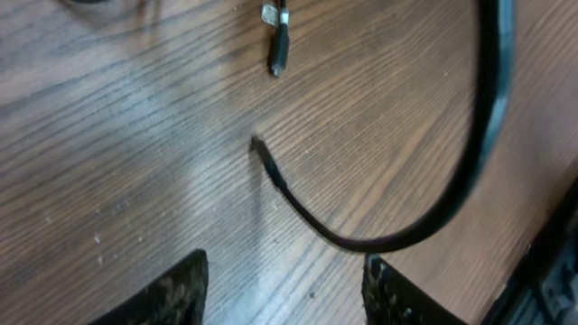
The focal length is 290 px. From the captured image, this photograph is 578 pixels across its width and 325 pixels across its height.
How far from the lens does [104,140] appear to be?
147mm

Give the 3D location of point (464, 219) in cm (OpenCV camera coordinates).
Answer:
(16.5, 5.3, 27.6)

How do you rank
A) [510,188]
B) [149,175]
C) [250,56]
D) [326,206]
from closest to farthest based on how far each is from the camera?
[149,175]
[250,56]
[326,206]
[510,188]

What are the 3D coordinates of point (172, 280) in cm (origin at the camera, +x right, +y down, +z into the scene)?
(-2.8, 2.8, 7.1)

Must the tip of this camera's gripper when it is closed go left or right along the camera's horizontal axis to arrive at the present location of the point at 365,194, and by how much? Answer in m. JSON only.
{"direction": "right", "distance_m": 0.058}

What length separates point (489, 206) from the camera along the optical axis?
292 mm

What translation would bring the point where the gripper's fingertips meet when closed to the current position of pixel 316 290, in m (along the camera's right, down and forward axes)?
(0.020, 0.055, 0.109)

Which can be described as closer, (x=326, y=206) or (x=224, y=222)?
(x=224, y=222)

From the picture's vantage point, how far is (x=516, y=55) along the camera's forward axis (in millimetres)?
308

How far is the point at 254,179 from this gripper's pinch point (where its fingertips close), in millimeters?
93

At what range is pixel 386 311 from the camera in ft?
0.25

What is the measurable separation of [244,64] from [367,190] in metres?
0.13

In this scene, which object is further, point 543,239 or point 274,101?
point 543,239

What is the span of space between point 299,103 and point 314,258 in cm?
10.7

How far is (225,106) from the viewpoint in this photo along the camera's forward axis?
0.17m

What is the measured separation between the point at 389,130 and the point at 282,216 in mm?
111

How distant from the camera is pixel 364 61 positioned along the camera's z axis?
0.719 feet

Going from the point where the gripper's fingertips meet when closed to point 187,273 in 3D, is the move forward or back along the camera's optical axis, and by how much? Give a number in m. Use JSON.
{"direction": "back", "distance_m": 0.020}

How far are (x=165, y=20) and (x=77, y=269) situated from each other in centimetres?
13.7

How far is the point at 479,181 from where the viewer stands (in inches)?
11.13

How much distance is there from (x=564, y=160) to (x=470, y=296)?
0.731 feet

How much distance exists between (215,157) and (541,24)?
1.292 ft

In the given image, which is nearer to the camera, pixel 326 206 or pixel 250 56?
pixel 250 56

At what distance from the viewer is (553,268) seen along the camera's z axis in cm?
29.7

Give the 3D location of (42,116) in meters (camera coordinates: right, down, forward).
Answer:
(-0.116, -0.022, 0.136)

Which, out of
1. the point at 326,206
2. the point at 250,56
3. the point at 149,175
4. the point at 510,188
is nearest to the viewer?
the point at 149,175

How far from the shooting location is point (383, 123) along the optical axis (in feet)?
0.75
